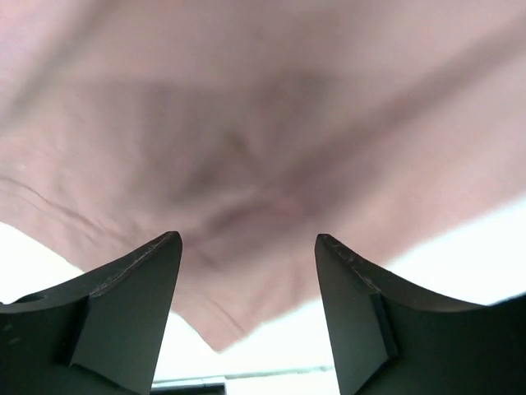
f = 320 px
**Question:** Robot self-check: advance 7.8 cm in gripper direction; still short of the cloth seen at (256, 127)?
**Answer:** No

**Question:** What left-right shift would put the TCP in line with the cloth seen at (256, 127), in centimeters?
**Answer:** Right 0.4 cm

